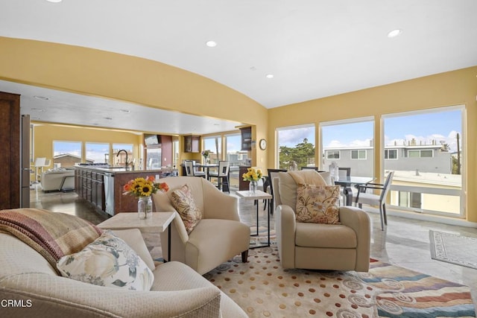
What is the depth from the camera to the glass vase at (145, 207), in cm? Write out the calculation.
Opposite edges: (144, 196), (145, 219)
Physical size across the view ≈ 19.2 cm
Size in pixels = sqrt((145 - 144)^2 + (219 - 196)^2) = 23 px
Focal length ≈ 210 px
Depth = focal length * physical size / size in pixels = 210 * 19.2 / 23 = 175.3 cm
